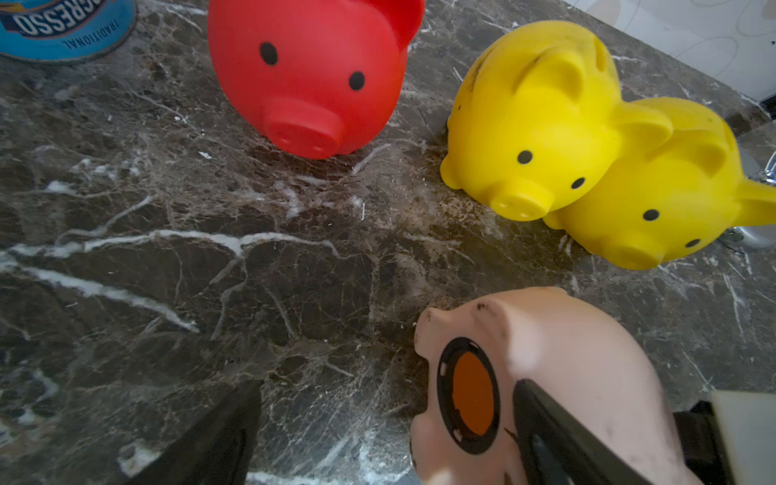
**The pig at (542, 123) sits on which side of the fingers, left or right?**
Right.

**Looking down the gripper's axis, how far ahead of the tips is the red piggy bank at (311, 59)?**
Roughly 68 millimetres.

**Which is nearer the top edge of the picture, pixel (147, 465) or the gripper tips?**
The gripper tips.

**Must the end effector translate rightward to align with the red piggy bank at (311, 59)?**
No.

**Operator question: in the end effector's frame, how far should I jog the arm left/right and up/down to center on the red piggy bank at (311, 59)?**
30 millimetres to the left and 100 millimetres up.

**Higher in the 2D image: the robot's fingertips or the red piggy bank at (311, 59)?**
The red piggy bank at (311, 59).

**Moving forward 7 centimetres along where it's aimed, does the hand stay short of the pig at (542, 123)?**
Yes.

